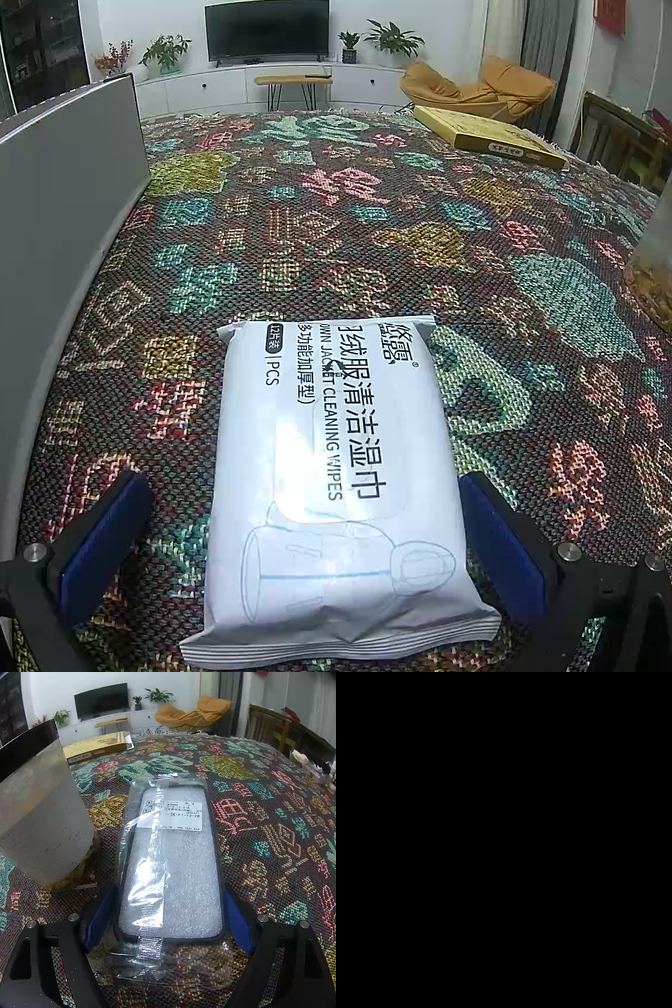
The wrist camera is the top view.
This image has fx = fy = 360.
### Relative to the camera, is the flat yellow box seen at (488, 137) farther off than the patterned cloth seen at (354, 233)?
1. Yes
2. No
1. Yes

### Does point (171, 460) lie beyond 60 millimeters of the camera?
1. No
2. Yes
2. Yes

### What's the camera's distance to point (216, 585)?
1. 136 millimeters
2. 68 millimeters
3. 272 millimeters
2. 68 millimeters

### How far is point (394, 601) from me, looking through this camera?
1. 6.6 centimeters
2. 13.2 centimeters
1. 6.6 centimeters

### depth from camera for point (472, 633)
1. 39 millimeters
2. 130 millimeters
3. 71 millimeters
3. 71 millimeters

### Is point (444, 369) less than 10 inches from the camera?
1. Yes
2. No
1. Yes

